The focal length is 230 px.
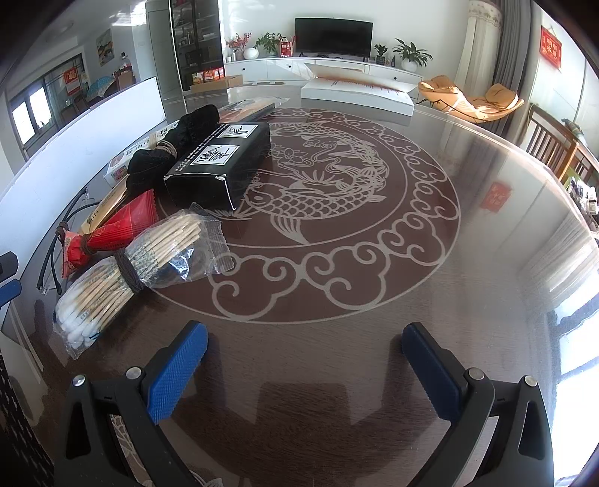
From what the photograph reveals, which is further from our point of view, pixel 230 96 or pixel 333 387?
pixel 230 96

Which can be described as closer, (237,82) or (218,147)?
(218,147)

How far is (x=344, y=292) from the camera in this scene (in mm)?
131

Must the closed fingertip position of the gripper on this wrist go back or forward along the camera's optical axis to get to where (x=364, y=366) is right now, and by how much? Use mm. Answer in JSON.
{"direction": "back", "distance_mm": 24}

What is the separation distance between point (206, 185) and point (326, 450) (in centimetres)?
18.1

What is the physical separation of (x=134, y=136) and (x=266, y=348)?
416 mm

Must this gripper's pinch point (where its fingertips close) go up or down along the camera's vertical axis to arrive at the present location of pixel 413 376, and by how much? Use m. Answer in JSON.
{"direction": "down", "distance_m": 0.027}

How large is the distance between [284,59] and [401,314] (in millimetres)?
3002

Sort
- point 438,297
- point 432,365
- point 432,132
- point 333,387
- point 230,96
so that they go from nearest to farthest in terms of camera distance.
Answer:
point 432,365 → point 333,387 → point 438,297 → point 432,132 → point 230,96

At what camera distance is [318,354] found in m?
0.109

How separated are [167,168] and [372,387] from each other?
0.745 feet

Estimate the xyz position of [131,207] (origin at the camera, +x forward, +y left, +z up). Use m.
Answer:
(0.137, 0.131, 0.037)

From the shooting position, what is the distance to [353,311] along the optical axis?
12.4 cm

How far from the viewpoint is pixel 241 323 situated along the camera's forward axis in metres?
0.119

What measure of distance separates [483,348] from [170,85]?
4.745 metres

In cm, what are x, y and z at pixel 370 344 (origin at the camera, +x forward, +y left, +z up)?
(11.2, -3.5, -4.6)

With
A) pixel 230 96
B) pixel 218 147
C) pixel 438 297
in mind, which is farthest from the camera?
pixel 230 96

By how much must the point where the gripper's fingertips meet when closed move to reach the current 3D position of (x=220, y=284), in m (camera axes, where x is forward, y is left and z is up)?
(0.003, 0.051, 0.019)

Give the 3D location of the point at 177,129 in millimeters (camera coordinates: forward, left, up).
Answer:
(174, 122, 122)

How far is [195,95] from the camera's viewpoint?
456 millimetres

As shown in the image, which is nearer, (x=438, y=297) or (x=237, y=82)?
(x=438, y=297)

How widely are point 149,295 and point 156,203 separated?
0.325ft

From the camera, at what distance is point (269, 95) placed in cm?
38.0

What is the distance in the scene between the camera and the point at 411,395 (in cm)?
9.4

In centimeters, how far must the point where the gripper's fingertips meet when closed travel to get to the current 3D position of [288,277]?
2.7

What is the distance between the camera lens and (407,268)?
0.140 meters

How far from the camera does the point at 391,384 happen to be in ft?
0.322
